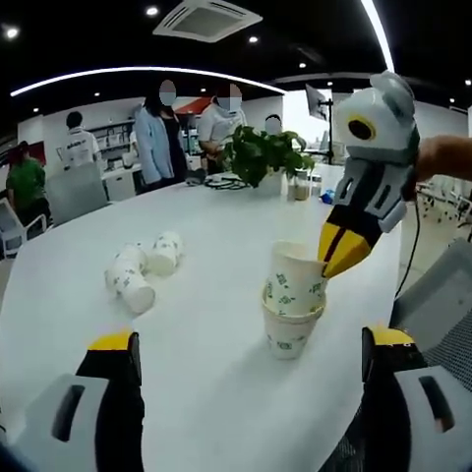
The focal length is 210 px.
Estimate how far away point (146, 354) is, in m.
0.234
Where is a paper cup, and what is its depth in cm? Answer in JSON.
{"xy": [297, 284], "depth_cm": 18.1}
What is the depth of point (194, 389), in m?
0.195
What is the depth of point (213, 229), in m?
0.597
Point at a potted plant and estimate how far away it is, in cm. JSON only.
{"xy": [258, 156], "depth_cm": 73.2}
